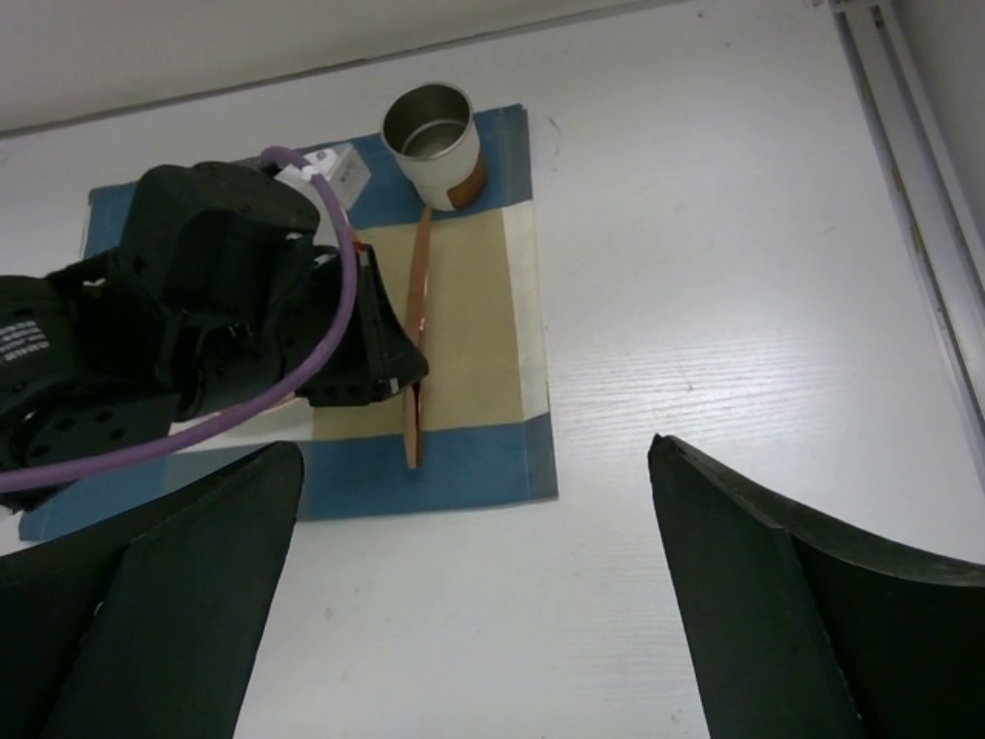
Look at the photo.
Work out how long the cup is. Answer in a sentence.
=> The maximum extent of the cup is roughly 10.4 cm.
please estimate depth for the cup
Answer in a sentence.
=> In camera coordinates, the cup has a depth of 53.3 cm.
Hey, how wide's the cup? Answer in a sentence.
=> The breadth of the cup is about 6.8 cm.
